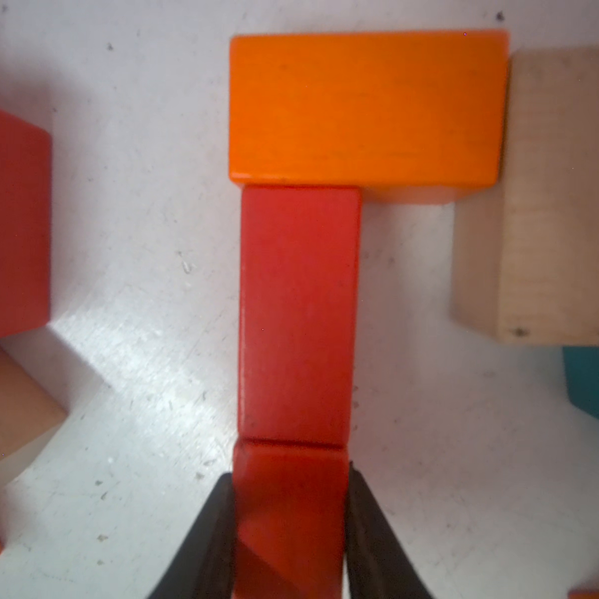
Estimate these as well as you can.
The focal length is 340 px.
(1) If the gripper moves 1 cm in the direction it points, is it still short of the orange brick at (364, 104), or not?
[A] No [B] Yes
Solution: [B] Yes
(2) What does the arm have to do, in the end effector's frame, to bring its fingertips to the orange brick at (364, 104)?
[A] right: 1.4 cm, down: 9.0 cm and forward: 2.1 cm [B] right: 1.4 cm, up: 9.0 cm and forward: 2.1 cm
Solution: [B] right: 1.4 cm, up: 9.0 cm and forward: 2.1 cm
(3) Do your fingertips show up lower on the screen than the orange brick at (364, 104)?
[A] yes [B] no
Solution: [A] yes
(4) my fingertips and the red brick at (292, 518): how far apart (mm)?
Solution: 14 mm
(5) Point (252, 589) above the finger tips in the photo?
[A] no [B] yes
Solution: [A] no
